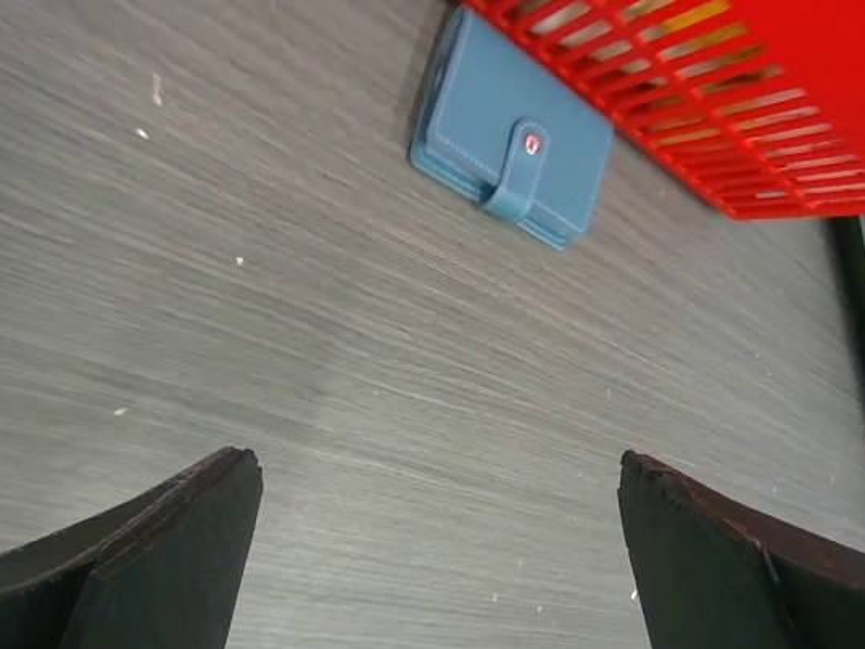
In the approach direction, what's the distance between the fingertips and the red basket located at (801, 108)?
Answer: Approx. 20.2 cm.
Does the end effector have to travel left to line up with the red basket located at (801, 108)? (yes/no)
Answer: No.
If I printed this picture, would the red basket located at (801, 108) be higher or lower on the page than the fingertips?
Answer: Higher.
